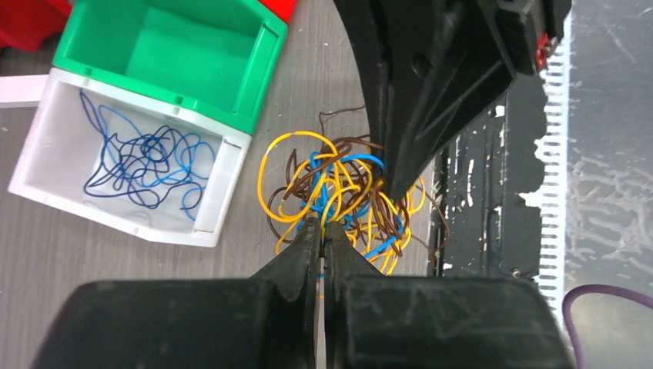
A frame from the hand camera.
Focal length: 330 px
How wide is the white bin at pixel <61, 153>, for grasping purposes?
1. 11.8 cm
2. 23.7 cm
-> 1.
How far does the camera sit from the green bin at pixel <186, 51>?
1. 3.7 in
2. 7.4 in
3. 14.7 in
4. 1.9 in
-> 3.
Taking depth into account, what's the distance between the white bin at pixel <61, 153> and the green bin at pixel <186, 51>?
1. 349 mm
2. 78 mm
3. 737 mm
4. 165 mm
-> 4.
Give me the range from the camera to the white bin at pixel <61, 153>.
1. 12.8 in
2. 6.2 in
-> 1.
